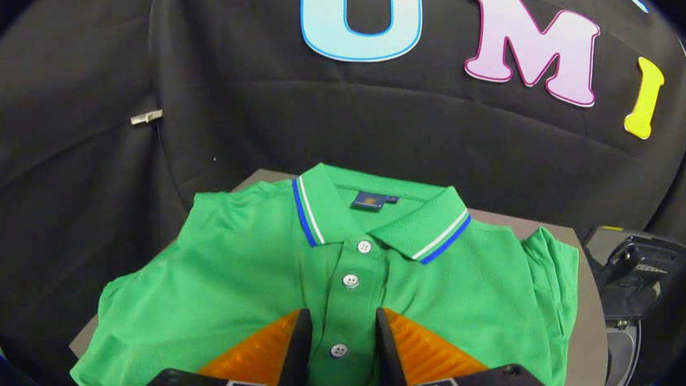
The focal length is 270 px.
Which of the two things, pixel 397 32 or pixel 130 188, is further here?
pixel 130 188

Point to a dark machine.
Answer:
[637,268]

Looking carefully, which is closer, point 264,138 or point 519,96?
point 519,96

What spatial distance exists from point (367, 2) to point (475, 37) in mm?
267

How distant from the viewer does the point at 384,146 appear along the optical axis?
0.693 meters

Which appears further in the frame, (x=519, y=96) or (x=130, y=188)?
(x=130, y=188)

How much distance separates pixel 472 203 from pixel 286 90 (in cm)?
64.3

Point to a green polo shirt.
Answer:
(238, 294)

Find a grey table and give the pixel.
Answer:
(587, 344)

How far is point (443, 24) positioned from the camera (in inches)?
18.28

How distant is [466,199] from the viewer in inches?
29.08

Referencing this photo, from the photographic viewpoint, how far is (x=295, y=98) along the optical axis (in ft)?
2.123

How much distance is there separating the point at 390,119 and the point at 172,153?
0.696m

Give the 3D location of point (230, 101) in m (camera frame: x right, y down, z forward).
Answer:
(-0.321, -0.301, 0.678)

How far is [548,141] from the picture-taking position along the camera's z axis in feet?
1.845

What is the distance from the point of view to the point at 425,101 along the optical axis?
0.598 m

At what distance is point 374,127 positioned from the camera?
2.180 feet

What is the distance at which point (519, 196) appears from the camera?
0.687m

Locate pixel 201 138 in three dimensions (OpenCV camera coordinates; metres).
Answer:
(-0.452, -0.202, 0.756)
